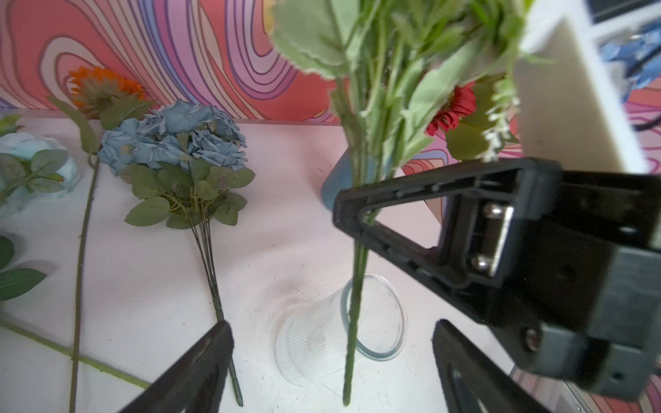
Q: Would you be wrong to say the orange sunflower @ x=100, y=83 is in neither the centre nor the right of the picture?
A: no
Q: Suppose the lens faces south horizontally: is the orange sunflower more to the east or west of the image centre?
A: east
